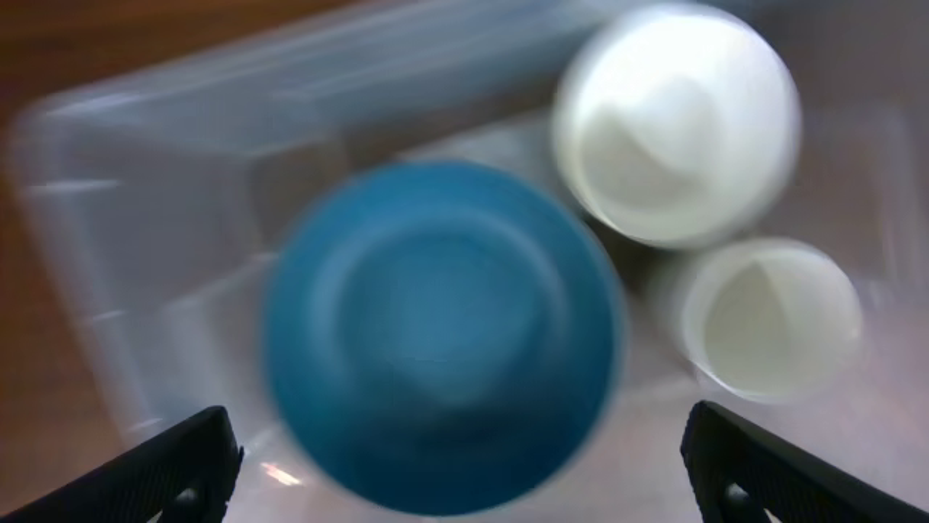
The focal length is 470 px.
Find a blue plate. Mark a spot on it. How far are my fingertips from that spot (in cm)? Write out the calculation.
Where the fingertips would meet: at (461, 429), depth ≈ 9.5 cm
Blue plate: at (443, 321), depth ≈ 30.9 cm
Forward = object depth - fingertip depth = 30.9 - 9.5 = 21.4 cm
Right of the fingertips ≈ -1.4 cm
Down from the fingertips ≈ 0.5 cm
Straight-line distance = √(forward² + right² + down²) = √(21.4² + (-1.4)² + 0.5²) = 21.5 cm
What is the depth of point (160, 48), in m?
0.308
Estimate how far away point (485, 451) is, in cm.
29.7
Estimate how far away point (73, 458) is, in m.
0.354
